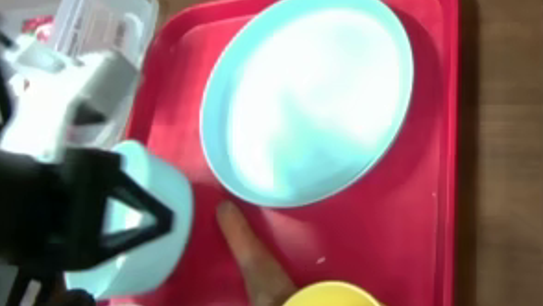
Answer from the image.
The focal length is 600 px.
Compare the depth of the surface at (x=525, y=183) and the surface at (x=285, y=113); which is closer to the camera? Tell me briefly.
I'd say the surface at (x=525, y=183).
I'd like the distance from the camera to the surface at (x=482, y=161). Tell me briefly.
15.2 inches, roughly.
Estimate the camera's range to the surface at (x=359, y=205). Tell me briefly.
The depth is 16.7 inches.
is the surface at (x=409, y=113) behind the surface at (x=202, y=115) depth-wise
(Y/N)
N
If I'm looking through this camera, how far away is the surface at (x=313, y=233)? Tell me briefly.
17.2 inches, roughly.
